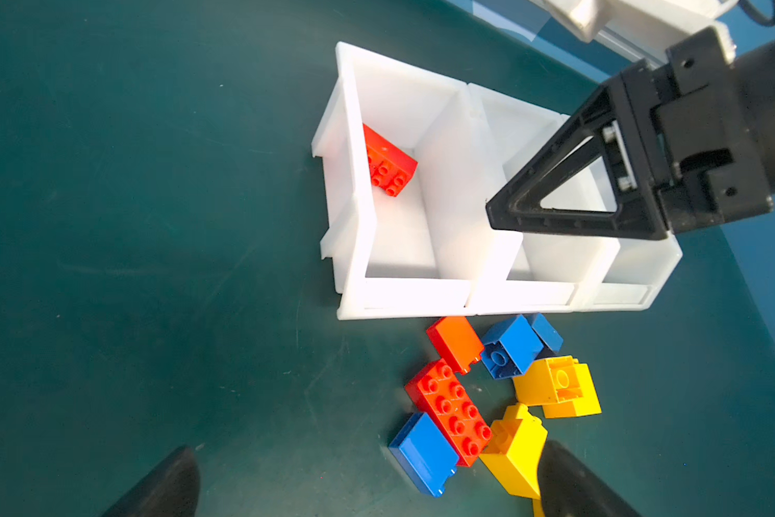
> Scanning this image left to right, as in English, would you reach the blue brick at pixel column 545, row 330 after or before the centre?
After.
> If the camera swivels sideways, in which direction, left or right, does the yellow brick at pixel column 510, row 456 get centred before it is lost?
Right.
